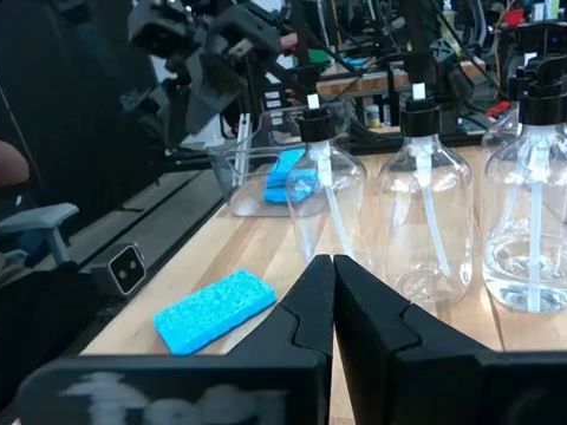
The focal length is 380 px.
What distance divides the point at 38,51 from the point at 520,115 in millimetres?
2721

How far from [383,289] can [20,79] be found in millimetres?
2676

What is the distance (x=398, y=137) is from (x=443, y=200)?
45.6cm

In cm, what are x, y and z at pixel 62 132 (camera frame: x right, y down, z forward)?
(-135.0, -48.7, 241.0)

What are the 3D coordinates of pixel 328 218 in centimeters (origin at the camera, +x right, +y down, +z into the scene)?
(3.7, 0.5, 30.8)

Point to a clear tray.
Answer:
(243, 177)

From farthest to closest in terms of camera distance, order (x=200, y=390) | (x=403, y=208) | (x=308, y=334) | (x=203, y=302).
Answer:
(x=203, y=302), (x=403, y=208), (x=308, y=334), (x=200, y=390)

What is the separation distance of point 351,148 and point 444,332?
67.5cm

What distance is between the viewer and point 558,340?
0.262m

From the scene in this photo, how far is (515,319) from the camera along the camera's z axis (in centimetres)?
28.8

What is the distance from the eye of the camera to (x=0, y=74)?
208.8 centimetres

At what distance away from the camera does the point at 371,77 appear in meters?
1.696

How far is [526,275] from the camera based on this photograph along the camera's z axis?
0.923ft

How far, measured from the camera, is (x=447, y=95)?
63.5cm

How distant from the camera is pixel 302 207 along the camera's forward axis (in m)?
0.311

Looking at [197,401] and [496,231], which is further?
[496,231]

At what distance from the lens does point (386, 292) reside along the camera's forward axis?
80mm

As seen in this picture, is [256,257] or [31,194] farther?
[31,194]
